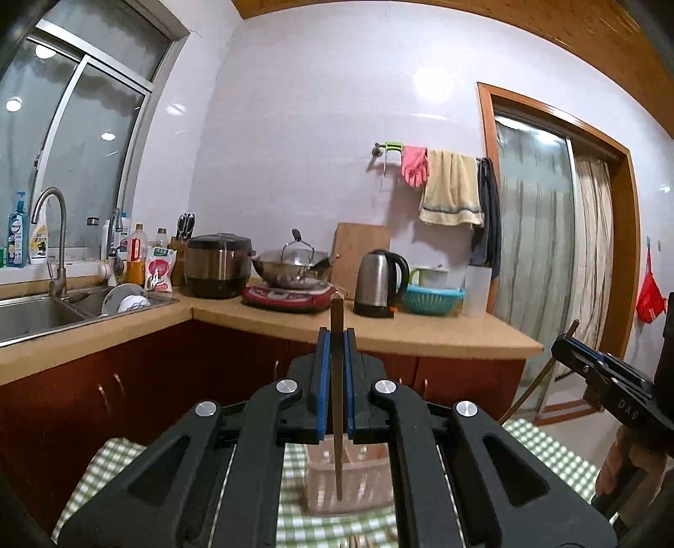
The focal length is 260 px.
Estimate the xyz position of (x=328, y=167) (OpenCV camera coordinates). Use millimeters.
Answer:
(-47, -531, 1240)

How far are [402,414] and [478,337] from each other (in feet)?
2.545

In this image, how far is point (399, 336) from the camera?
2.268 feet

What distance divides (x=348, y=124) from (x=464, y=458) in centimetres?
142.5

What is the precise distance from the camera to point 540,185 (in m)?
1.283

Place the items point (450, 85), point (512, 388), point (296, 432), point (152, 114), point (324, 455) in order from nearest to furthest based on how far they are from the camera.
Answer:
point (296, 432) → point (324, 455) → point (512, 388) → point (152, 114) → point (450, 85)

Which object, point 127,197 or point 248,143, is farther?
point 248,143

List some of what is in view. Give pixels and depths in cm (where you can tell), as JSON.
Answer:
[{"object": "wooden counter", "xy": [442, 337], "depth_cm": 69.0}, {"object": "pink perforated basket", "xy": [366, 484], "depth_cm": 26.9}, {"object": "rice cooker", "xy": [217, 265], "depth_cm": 88.8}, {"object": "green-checked table", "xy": [105, 468]}, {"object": "dark wooden chopstick", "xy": [338, 471]}, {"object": "glass door", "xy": [543, 261]}]

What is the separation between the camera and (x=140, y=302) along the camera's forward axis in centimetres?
65.3

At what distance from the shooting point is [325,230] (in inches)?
49.56

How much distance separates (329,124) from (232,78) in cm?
87.4

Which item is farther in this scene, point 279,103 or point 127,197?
point 279,103

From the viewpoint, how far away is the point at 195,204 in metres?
1.377

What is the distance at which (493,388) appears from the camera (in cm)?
63.1

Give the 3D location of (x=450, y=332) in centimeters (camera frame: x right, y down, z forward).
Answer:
(35.5, 18.9, 74.7)

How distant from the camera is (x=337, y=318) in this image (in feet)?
0.382

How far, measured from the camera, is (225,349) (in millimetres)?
756

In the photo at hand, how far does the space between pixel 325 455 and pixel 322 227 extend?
108.1 centimetres
